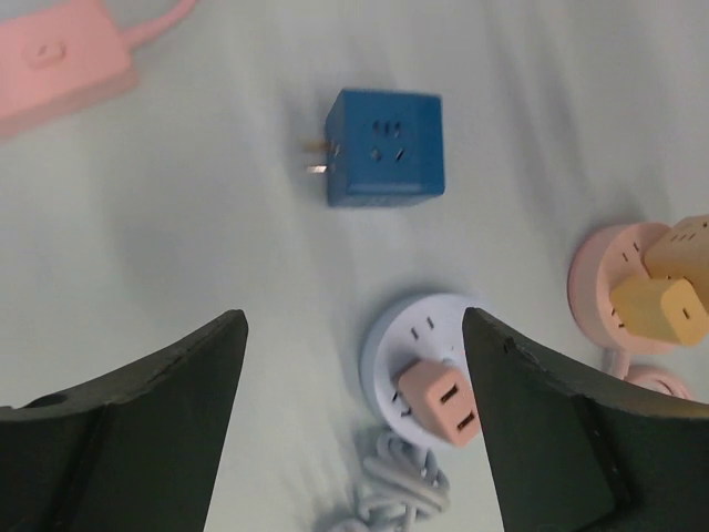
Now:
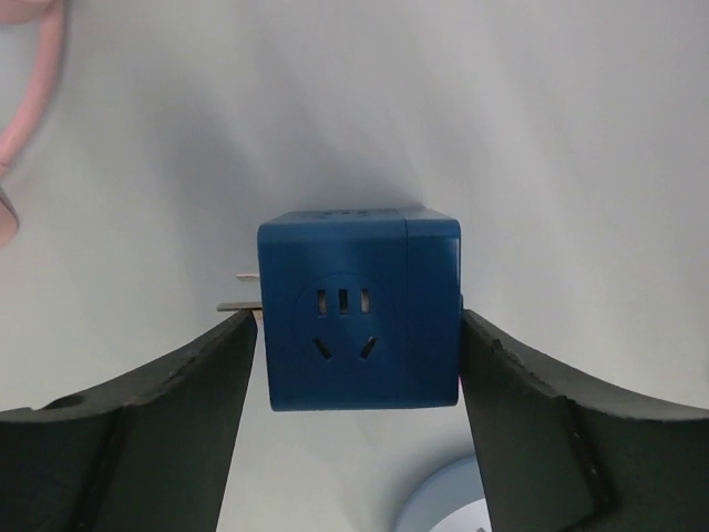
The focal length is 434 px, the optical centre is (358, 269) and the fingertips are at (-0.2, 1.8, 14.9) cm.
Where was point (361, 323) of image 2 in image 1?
[395, 142]
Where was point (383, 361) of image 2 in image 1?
[407, 163]
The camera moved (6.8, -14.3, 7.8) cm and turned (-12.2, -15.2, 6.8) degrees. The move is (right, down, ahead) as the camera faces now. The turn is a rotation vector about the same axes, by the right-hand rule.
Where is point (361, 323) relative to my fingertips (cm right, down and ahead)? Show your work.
Same point in image 1: (395, 142)
Lens distortion: small
With the camera's turn undone = (395, 142) rotated by (12.2, 15.2, -6.8) degrees = (502, 10)
Parallax in y = 10 - 323 = -313 px
Pixels from centre = 10 - 269 = -259 px
Depth = (focal length · move down - pixels from centre · move ahead) / parallax = (434 · (-14.3) - (-259) · 7.8) / (-313) = (-6206.2 - (-2020.2)) / (-313) = -4186 / (-313) = 13.4 cm
Right of the camera = (x - centre x) · depth / focal length = (361 - 358) · 13.4 / 434 = 0.1 cm
Down from the camera = (y - centre y) · depth / focal length = (323 - 269) · 13.4 / 434 = 1.7 cm
From the fingertips = (right, down, depth) - fingertips = (0.1, 1.7, 13.4) - (-0.2, 1.8, 14.9) = (0.3, -0.1, -1.5) cm
Is that point where the fingertips would close? maybe
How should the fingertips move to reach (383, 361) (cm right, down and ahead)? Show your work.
Same point in image 1: (407, 163)
Lens distortion: small
With the camera's turn undone = (407, 163) rotated by (12.2, 15.2, -6.8) degrees = (519, 33)
Parallax in y = 33 - 361 = -328 px
Pixels from centre = 33 - 269 = -236 px
Depth = (focal length · move down - pixels from centre · move ahead) / parallax = (434 · (-14.3) - (-236) · 7.8) / (-328) = (-6206.2 - (-1840.8)) / (-328) = -4365.4 / (-328) = 13.3 cm
Right of the camera = (x - centre x) · depth / focal length = (383 - 358) · 13.3 / 434 = 0.8 cm
Down from the camera = (y - centre y) · depth / focal length = (361 - 269) · 13.3 / 434 = 2.8 cm
From the fingertips = (right, down, depth) - fingertips = (0.8, 2.8, 13.3) - (-0.2, 1.8, 14.9) = (1.0, 1.0, -1.6) cm
Is that point where the fingertips would close? yes
